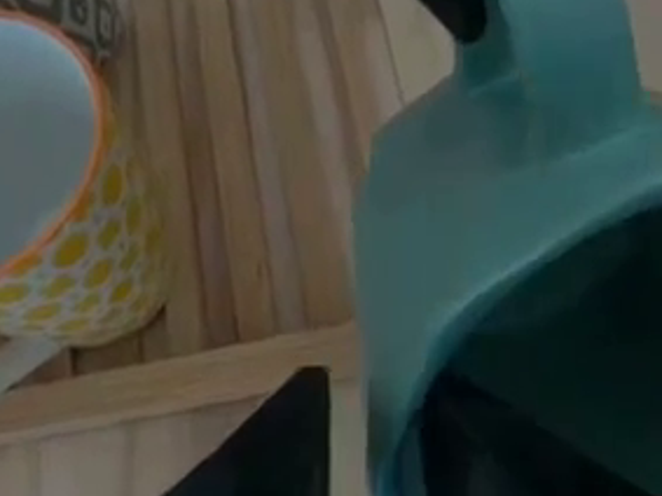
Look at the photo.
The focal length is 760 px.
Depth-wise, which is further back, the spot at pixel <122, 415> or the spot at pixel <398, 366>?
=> The spot at pixel <122, 415>
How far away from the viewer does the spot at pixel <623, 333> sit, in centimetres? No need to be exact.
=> ~15 cm
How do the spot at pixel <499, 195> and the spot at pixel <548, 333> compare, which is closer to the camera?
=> The spot at pixel <499, 195>
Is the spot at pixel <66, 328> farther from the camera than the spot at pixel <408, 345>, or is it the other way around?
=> The spot at pixel <66, 328>
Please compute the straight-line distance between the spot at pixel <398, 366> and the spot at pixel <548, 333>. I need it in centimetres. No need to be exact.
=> ~7 cm
